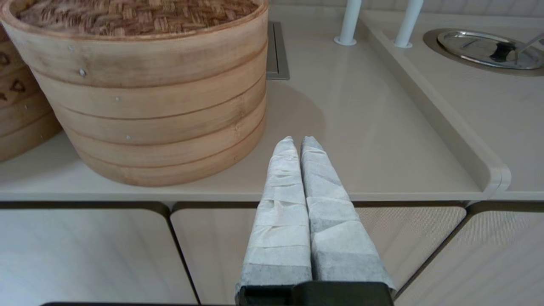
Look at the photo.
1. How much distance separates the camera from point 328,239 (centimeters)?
8.0 cm
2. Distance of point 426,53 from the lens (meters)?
0.635 m
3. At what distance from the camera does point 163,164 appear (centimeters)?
30.0 cm
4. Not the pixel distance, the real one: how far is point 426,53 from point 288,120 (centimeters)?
43.4 cm
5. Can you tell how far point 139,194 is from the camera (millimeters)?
313 mm
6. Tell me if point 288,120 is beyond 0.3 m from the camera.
yes
